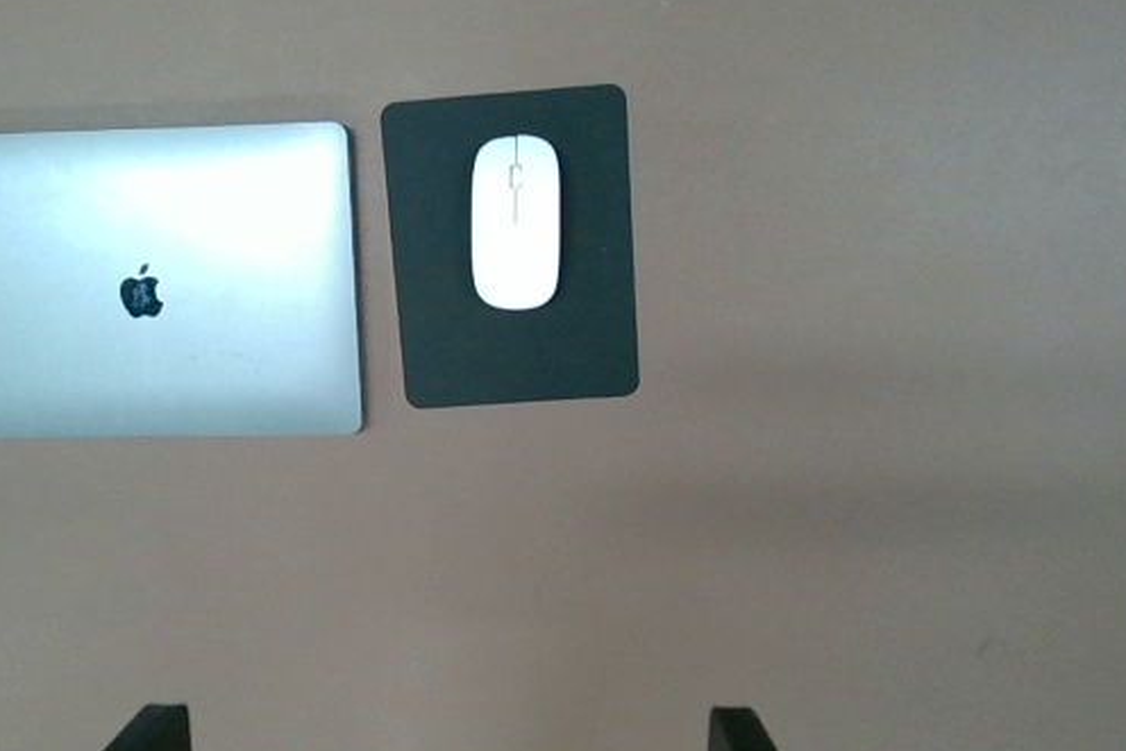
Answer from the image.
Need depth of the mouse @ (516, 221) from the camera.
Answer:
Approx. 583 millimeters
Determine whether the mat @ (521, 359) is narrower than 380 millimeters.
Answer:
Yes
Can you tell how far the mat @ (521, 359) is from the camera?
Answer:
Approx. 616 millimeters
